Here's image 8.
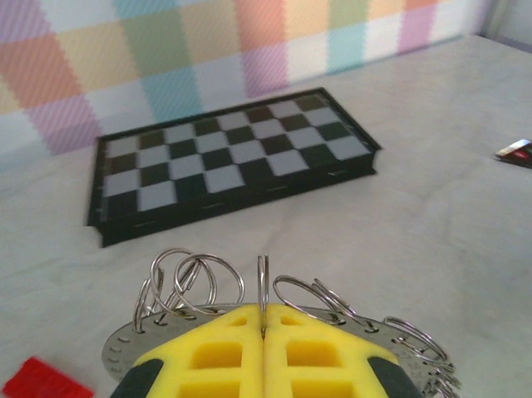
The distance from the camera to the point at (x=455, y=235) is 350 mm.
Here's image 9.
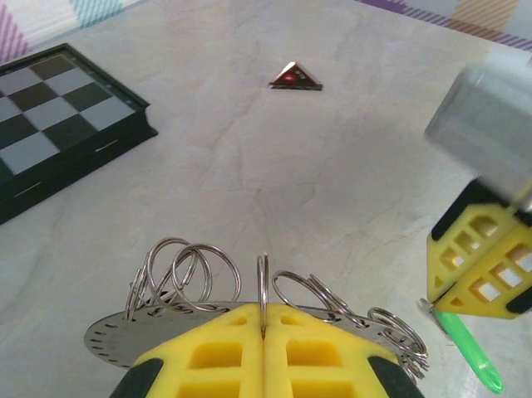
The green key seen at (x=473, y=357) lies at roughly 157 mm from the camera.
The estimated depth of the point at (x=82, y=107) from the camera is 334 mm.
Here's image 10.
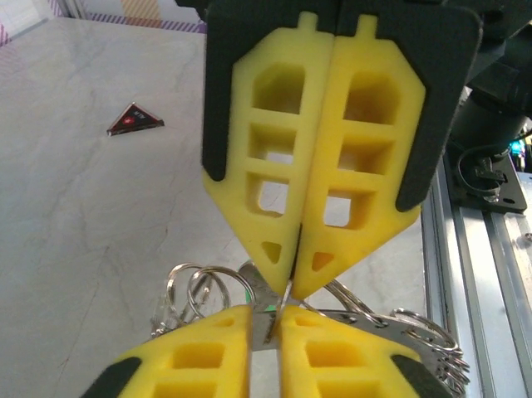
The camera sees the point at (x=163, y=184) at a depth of 351 mm.
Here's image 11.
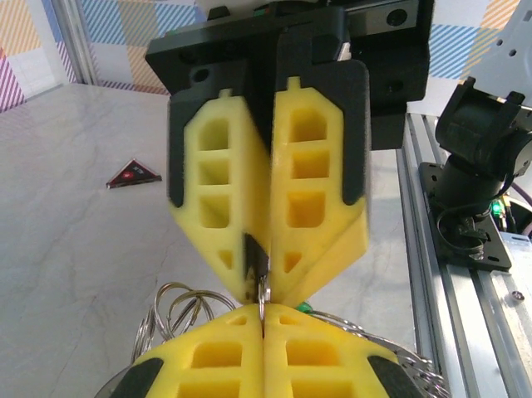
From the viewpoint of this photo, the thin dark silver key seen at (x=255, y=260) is 96 mm away.
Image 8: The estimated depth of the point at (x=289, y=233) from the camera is 372 mm.
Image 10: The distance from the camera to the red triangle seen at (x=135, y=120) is 419 mm.
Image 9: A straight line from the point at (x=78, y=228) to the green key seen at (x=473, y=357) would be 305 mm long.
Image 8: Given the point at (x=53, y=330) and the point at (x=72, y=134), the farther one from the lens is the point at (x=72, y=134).
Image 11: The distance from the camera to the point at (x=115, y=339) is 262 mm.
